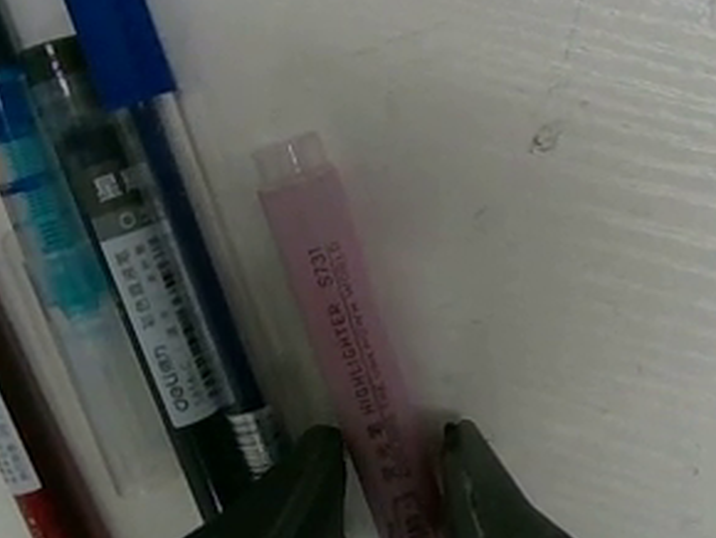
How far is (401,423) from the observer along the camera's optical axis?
146mm

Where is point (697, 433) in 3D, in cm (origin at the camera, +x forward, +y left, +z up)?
(13.9, -5.0, -2.4)

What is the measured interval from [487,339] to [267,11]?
55 mm

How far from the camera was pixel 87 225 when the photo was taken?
0.143m

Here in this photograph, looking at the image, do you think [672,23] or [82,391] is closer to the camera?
[672,23]

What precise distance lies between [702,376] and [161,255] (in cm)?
8.0

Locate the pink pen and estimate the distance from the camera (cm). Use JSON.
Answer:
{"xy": [349, 334], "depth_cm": 14.4}

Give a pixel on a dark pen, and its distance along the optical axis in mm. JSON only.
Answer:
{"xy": [139, 275], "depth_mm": 144}

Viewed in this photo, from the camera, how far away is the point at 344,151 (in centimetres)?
13.8

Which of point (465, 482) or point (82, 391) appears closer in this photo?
point (465, 482)

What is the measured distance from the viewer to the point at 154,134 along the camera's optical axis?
0.141 metres

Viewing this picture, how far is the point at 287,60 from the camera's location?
0.137 metres

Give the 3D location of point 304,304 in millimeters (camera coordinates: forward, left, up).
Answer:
(143, 8, -5)

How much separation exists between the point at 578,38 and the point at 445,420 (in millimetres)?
58

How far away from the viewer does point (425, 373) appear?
145 millimetres

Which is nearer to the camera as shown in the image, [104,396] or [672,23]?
[672,23]

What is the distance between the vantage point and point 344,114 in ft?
0.450

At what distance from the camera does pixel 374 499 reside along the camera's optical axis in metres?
0.149

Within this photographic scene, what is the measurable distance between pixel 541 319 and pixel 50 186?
2.88 inches
